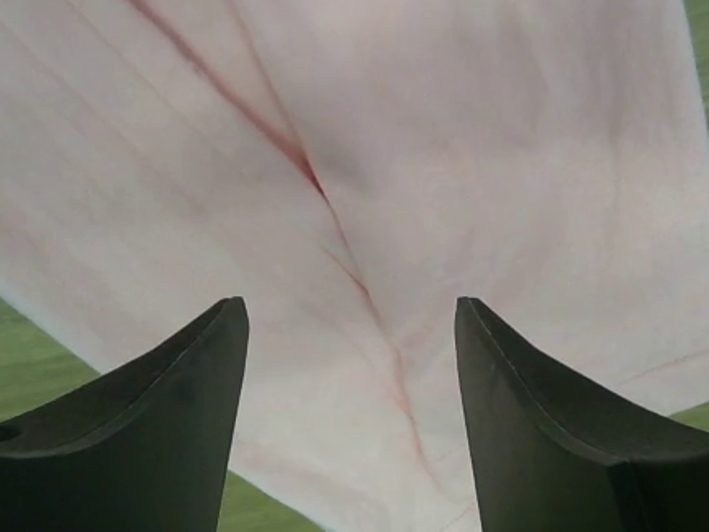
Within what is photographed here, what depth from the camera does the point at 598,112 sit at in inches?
7.99

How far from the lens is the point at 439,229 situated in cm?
21.9

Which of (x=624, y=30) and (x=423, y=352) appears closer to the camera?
(x=624, y=30)

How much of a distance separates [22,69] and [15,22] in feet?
0.042

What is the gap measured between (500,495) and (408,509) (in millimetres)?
200

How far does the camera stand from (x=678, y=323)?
9.88 inches

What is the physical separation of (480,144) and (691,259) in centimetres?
9.8

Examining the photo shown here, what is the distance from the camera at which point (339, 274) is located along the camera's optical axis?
0.734 feet

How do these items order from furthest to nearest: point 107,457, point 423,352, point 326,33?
point 423,352 → point 326,33 → point 107,457

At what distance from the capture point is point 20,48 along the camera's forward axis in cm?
17.6

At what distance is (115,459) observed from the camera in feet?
0.260

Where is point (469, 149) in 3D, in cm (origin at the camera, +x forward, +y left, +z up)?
(20.5, -3.7, 3.8)

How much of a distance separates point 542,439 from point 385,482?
0.215 m

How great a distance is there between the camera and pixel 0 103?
18.3cm

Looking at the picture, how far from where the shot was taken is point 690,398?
273 millimetres

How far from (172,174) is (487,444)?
13.2cm

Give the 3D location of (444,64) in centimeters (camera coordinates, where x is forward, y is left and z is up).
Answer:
(19.1, -2.7, 6.1)

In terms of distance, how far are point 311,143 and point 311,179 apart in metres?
0.012

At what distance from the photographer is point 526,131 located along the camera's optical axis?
20.4 cm

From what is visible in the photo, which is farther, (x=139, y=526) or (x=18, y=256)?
(x=18, y=256)

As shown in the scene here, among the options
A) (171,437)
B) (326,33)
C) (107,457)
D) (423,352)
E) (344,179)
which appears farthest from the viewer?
(423,352)

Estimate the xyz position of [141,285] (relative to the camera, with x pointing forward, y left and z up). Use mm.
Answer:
(218, 71, -6)

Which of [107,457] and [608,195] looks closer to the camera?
[107,457]
